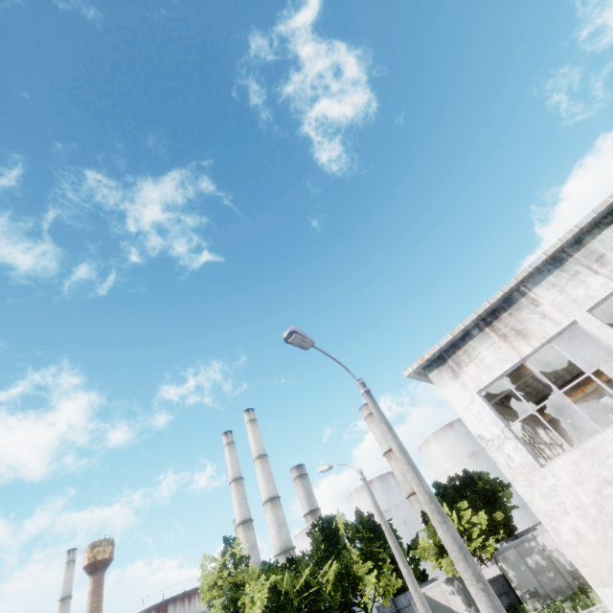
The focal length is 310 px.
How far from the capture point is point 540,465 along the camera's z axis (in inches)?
357

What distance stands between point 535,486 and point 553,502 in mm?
483

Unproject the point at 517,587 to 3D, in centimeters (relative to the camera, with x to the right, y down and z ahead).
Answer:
(1534, 2042, 2227)

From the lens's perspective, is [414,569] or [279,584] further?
[414,569]

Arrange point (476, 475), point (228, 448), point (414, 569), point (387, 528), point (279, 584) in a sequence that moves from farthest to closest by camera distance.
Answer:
point (228, 448)
point (414, 569)
point (476, 475)
point (279, 584)
point (387, 528)

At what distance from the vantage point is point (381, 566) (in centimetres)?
2242

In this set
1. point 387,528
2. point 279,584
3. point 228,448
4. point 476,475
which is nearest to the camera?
point 387,528

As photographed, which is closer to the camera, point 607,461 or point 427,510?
point 427,510

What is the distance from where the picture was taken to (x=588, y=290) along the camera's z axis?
9.42m

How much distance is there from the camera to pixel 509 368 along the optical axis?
33.7 ft

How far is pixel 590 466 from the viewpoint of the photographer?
27.1ft

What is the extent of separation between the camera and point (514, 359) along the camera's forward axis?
10.2 meters

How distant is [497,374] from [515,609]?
25.8 m

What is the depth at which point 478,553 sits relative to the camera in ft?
77.9

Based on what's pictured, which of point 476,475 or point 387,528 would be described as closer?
point 387,528

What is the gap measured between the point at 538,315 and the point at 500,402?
8351 mm

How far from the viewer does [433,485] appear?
33312 millimetres

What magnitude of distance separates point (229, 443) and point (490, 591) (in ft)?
179

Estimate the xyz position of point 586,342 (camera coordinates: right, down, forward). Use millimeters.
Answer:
(10276, 1317, 11242)

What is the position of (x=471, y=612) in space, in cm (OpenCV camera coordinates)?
(1273, 2357, 2361)

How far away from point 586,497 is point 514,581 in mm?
22214

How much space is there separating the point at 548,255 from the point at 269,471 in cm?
4659

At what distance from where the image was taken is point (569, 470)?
8.53m
